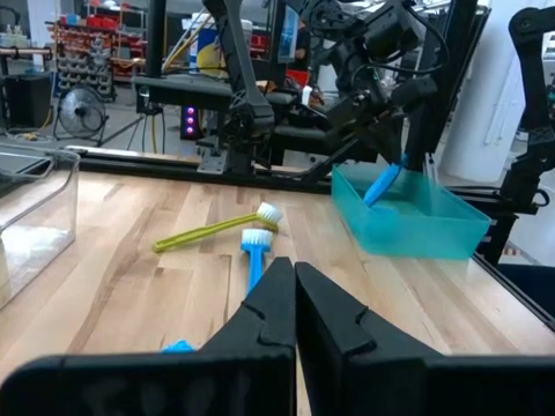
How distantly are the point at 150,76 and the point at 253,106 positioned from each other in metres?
0.54

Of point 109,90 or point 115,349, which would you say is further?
point 109,90

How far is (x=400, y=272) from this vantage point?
0.50 m

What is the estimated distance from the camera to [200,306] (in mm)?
374

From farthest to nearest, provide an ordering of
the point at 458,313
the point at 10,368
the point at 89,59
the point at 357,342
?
the point at 89,59
the point at 458,313
the point at 10,368
the point at 357,342

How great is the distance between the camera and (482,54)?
3.40 meters

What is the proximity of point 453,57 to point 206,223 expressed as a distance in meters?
0.55

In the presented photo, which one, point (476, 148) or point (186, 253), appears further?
point (476, 148)

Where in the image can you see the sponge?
(386, 183)

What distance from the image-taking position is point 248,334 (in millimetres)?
64

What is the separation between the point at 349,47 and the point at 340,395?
0.59 metres

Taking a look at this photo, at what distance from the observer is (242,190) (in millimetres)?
682

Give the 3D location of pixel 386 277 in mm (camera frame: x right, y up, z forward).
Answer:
(138, -89, 480)

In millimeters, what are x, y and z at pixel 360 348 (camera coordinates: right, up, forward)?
(13, -22, 60)

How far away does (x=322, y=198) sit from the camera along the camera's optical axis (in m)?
0.70

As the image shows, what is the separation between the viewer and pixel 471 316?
429 millimetres

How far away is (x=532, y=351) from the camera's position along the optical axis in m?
0.39

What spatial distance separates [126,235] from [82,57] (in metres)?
3.71
